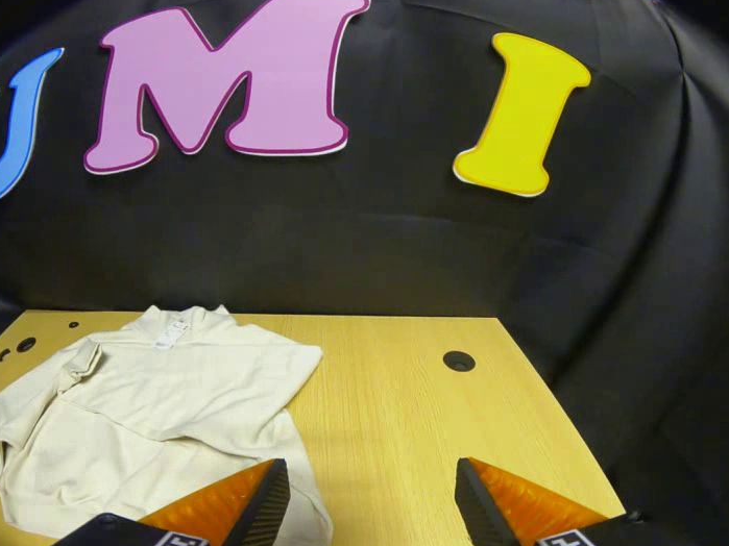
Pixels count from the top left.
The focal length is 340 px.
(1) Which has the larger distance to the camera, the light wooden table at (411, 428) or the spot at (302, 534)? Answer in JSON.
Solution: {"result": "light wooden table at (411, 428)"}
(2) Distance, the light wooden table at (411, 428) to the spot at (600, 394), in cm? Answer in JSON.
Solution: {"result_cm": 51.6}
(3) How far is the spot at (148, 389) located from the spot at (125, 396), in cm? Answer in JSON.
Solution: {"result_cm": 3.8}
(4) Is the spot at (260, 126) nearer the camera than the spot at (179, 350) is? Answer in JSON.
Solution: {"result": true}
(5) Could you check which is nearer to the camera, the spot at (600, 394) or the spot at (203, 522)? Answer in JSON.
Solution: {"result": "spot at (203, 522)"}
